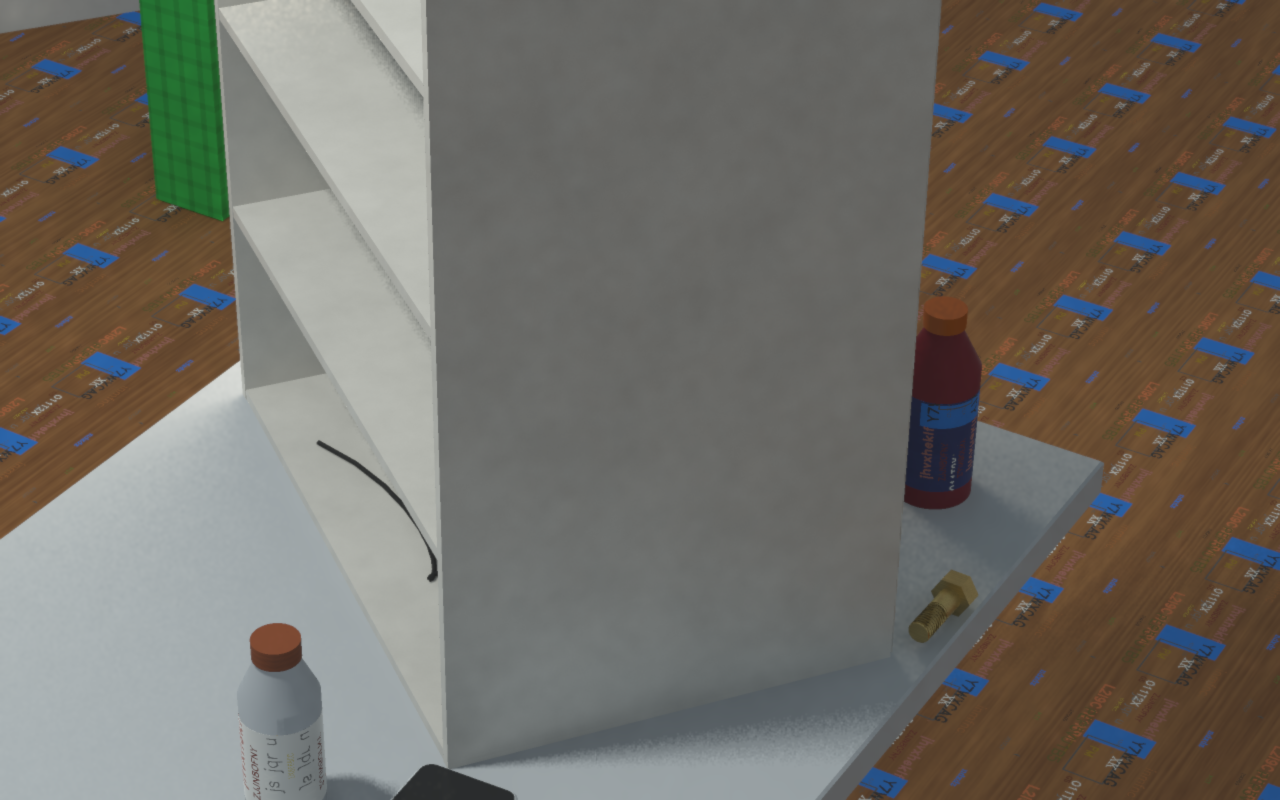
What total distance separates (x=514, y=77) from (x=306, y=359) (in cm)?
63.0

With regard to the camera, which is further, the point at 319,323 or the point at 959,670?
the point at 959,670

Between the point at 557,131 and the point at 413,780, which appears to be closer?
the point at 557,131

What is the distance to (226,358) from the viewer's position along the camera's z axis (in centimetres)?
338.1

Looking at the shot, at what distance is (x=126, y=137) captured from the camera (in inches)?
150.06

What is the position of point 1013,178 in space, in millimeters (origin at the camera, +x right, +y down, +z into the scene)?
(468, -278, 3753)

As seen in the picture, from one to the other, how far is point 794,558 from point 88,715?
0.46m

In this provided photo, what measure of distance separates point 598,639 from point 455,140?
0.38 m

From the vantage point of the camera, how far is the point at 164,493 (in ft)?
6.86

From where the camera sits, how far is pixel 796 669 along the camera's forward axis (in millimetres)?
1922

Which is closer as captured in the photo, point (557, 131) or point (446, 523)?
point (557, 131)

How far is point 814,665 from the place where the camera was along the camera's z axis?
6.321 ft

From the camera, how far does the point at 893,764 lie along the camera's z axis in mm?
2809

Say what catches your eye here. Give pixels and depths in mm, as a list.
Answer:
- bolt (943, 605): 1965 mm

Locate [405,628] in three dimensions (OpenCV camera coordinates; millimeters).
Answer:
(-153, 149, 1954)

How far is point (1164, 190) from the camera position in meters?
3.73

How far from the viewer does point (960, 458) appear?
2.07 meters

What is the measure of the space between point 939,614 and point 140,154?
204.5 centimetres
